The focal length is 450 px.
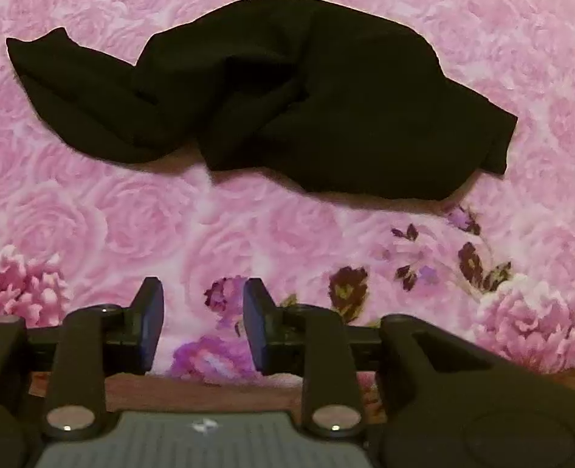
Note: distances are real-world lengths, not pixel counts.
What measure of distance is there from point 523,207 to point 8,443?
578mm

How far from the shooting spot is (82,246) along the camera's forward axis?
48.8 centimetres

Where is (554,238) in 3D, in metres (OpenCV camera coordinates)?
(0.335, 0.014, 0.500)

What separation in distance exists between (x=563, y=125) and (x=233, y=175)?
19.26 inches

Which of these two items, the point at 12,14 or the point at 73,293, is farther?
the point at 12,14

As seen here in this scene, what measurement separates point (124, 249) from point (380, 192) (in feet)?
0.95

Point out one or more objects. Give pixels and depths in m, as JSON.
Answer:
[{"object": "black garment", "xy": [275, 95], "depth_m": 0.485}]

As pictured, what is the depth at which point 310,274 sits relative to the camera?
0.48 m

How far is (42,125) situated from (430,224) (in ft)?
1.74

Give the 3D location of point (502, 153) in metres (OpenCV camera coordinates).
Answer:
(0.282, -0.096, 0.539)

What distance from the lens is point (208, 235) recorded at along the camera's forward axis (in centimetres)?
49.6

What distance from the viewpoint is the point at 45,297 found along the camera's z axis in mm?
460

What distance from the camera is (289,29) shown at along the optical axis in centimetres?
51.6

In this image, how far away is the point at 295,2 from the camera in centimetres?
53.6

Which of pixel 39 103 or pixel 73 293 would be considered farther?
pixel 39 103

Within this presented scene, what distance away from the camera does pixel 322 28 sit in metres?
0.52

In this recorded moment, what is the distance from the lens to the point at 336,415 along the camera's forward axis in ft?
0.22
